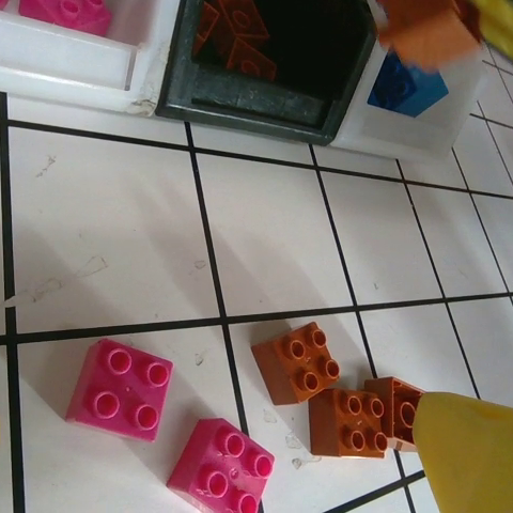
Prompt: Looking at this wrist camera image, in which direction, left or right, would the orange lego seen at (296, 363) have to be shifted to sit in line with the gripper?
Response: left

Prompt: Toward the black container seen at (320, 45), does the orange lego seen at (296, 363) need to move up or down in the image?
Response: up

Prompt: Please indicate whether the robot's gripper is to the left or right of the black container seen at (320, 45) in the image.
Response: left

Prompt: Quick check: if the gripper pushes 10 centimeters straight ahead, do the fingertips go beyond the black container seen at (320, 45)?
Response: no

